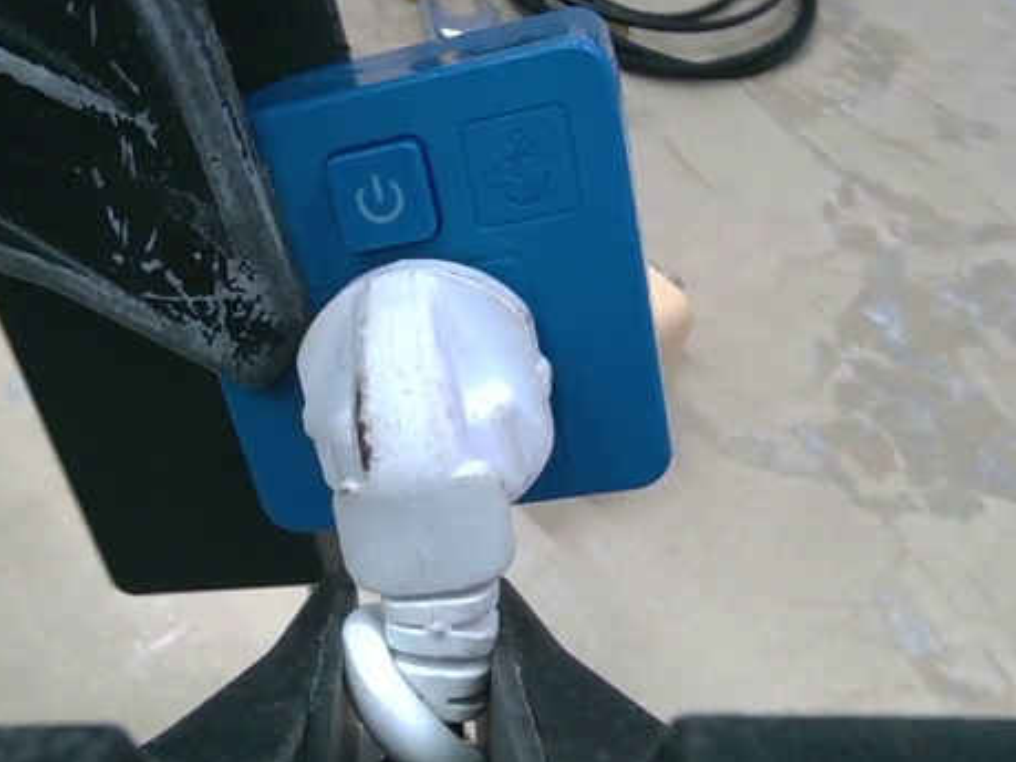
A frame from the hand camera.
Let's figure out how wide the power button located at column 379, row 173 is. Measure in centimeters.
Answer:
That'd be about 1.2cm.
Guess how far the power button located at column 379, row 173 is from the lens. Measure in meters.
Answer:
Looks like 0.116m.
